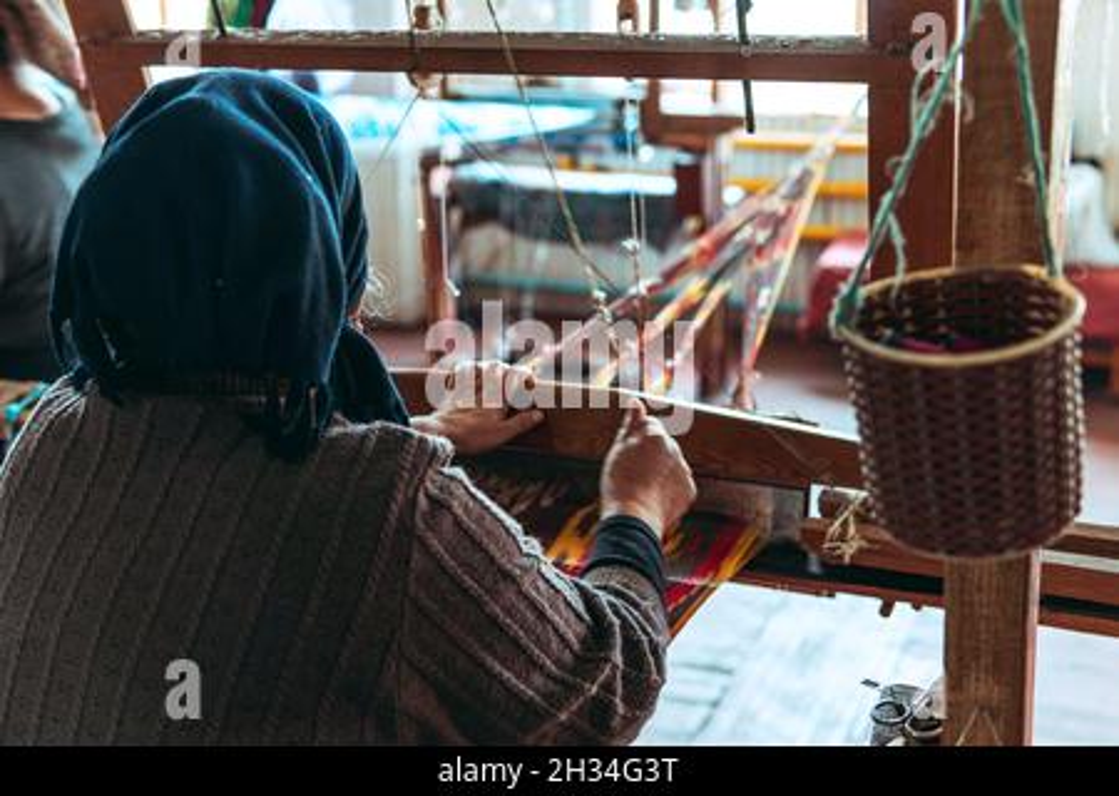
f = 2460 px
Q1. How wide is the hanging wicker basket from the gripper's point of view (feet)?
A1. 0.6

